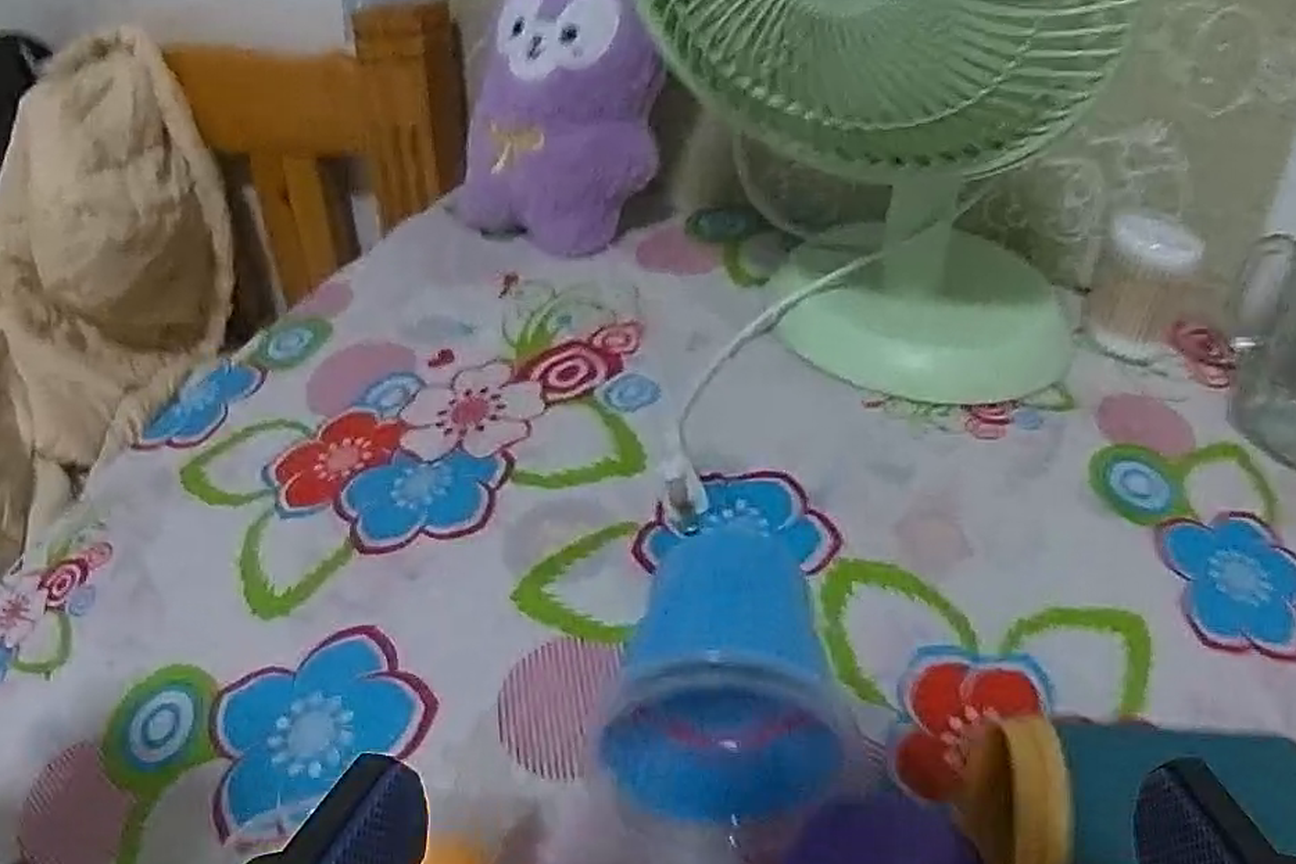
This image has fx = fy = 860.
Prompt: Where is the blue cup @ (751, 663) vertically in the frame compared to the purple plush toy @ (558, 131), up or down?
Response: Down.

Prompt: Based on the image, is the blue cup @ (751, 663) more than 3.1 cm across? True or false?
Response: True.

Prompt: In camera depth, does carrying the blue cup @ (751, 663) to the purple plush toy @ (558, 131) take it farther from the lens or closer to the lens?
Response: Farther.

